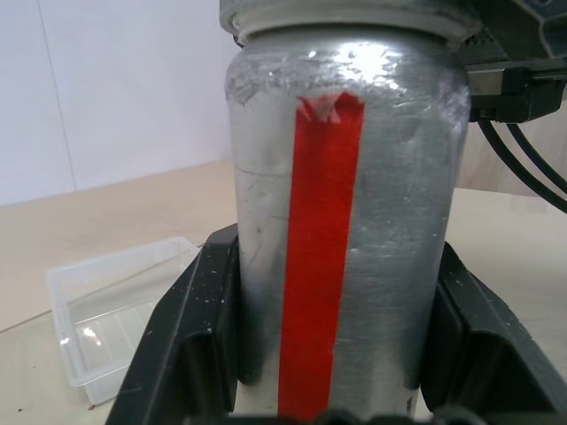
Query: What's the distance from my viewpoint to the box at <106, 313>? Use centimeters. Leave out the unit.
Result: 27.0
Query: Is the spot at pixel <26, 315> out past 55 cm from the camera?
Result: no
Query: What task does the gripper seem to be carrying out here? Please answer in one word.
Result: Grasping
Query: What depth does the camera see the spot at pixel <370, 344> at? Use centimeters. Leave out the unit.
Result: 6.2
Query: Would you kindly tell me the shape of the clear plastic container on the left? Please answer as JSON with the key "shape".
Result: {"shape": "rectangular"}
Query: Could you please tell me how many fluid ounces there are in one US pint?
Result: 16 US fluid ounces
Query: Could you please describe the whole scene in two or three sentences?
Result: A black gripper is holding a silvery, cylindrical object marked with a vertical strip of red tape. Behind it is a pale, light-wood-coloured surface with a clear plastic container on the left and white panels in the background. Some black equipment and dark cables can be seen at the upper right.
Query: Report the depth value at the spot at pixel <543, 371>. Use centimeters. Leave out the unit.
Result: 5.5
